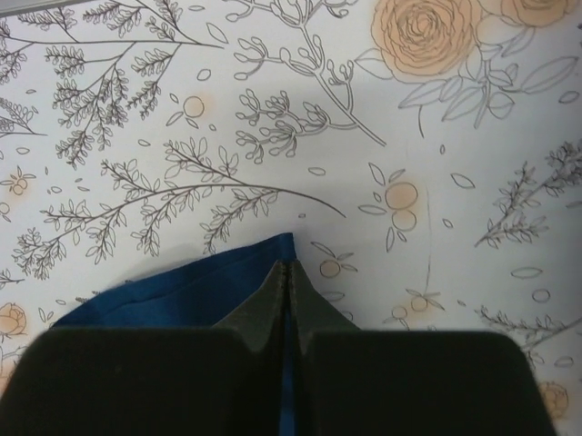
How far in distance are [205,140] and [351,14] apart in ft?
0.252

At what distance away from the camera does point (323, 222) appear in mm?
151

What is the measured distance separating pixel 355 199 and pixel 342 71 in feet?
0.168

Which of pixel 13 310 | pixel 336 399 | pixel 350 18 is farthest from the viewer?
pixel 13 310

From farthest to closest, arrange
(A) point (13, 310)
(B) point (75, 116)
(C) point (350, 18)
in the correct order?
1. (A) point (13, 310)
2. (B) point (75, 116)
3. (C) point (350, 18)

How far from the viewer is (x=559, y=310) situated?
143 millimetres

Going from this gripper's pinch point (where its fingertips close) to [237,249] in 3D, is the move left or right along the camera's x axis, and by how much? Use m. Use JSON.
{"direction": "left", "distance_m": 0.022}

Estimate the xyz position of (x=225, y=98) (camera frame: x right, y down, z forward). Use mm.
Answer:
(-28, -51, 148)

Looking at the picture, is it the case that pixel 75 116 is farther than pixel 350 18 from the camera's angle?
Yes

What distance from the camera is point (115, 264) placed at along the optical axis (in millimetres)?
167

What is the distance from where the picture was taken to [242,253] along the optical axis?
0.515 ft

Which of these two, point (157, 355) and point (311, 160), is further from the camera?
point (311, 160)

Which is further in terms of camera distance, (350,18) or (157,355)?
(350,18)

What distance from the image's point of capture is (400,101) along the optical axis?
0.456ft

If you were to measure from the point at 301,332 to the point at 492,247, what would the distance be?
0.340 feet

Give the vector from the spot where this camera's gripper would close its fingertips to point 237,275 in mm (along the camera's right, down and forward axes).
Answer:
(-22, 5, 9)

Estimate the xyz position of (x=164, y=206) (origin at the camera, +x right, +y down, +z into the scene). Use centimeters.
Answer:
(-5.7, -0.7, 15.9)

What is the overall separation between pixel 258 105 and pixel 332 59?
0.113ft

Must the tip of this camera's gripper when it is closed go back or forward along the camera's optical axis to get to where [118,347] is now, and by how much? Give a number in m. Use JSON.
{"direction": "back", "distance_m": 0.116}

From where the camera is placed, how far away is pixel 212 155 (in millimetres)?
153

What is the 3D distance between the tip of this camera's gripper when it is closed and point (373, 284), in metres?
0.037

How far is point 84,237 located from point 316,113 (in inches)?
4.78

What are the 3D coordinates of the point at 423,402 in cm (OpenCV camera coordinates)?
(1.1, 1.5, 3.0)

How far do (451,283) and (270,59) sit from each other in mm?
118

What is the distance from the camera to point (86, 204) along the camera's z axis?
0.540 feet

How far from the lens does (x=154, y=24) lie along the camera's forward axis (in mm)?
148

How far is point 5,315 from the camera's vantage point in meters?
0.180
